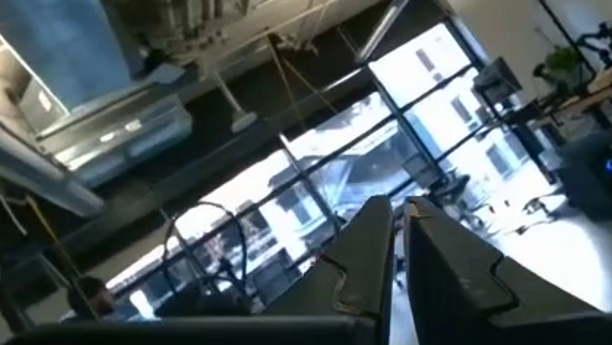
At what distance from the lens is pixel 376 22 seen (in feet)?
16.878

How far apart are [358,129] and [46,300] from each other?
319.8 centimetres

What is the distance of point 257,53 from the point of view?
4.847 m

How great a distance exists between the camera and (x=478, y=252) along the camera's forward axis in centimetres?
7.5

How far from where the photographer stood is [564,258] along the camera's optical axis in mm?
3219

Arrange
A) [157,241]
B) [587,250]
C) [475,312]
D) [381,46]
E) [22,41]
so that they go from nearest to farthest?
[475,312] < [22,41] < [587,250] < [157,241] < [381,46]

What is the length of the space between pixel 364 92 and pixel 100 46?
3.009m

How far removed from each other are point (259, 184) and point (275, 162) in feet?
0.885

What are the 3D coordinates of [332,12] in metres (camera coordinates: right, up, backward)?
(0.281, 1.687, -4.916)

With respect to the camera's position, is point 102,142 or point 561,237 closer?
point 561,237

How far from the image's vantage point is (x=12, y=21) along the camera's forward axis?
1.983 m

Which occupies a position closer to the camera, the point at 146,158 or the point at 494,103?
the point at 494,103

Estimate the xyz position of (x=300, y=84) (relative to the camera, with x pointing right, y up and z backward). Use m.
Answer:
(-0.052, 0.934, -5.001)

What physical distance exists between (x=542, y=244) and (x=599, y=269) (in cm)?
88.2

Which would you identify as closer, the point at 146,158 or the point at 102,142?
the point at 102,142

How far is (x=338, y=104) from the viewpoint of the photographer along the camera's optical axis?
16.403 feet

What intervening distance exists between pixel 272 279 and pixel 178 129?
5.507ft

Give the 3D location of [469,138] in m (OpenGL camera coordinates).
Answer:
(1.724, 0.361, -4.845)

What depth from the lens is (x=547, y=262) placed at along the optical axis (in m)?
3.316

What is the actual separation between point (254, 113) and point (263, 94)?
26.1 centimetres

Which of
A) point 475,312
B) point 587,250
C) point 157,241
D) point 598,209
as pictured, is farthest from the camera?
point 157,241

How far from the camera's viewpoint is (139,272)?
4558mm

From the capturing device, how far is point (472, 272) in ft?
0.225
